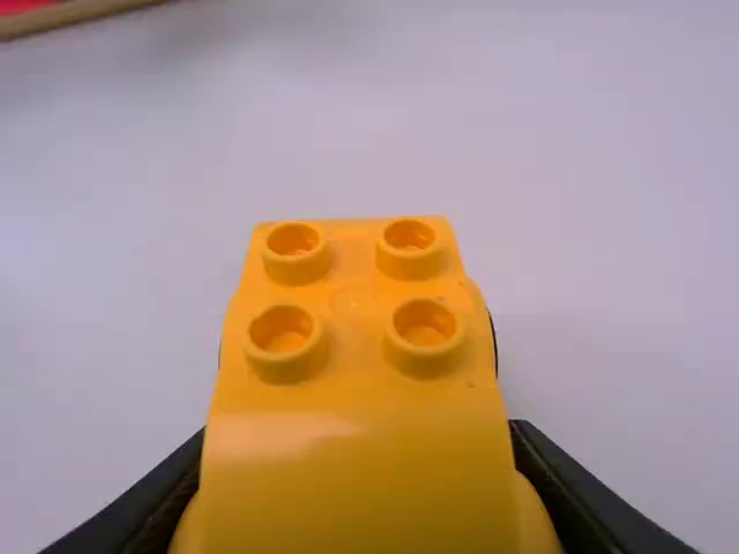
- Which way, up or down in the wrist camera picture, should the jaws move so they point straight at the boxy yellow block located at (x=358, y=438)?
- Up.
